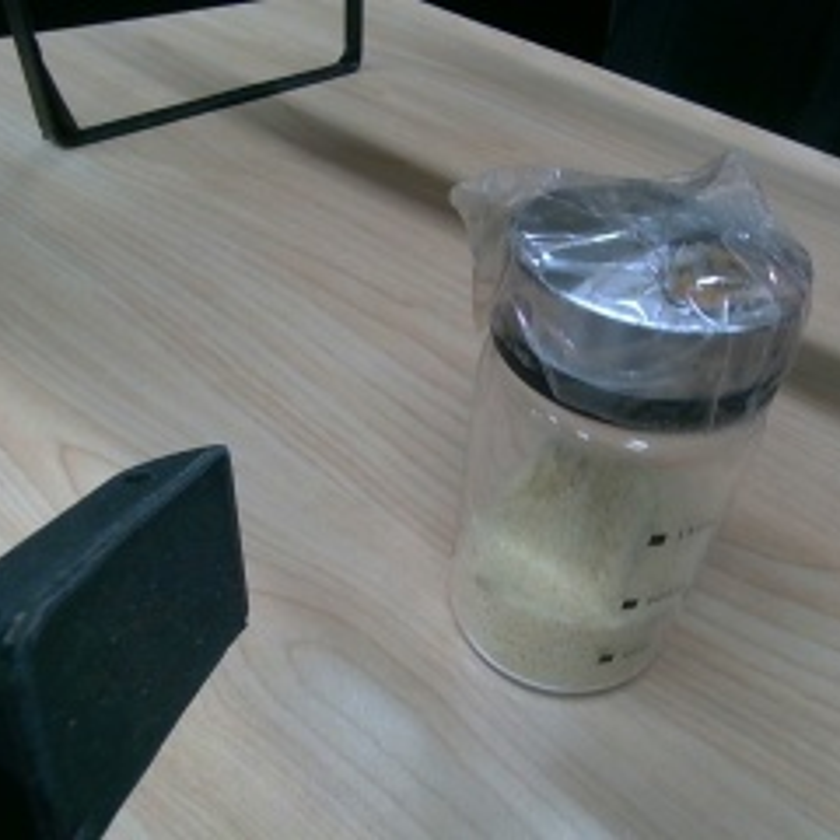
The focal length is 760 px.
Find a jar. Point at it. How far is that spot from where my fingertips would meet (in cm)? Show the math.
Where the fingertips would meet: pixel (597, 464), depth ≈ 11.2 cm
Jar: pixel (645, 309), depth ≈ 11.6 cm
Forward = object depth - fingertip depth = 11.6 - 11.2 = 0.4 cm
Right of the fingertips ≈ 0.8 cm
Down from the fingertips ≈ -2.3 cm
Distance = √(forward² + right² + down²) = √(0.4² + 0.8² + (-2.3)²) = 2.5 cm
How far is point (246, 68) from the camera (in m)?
0.454
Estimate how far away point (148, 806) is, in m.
0.152
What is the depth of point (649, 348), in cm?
11.6
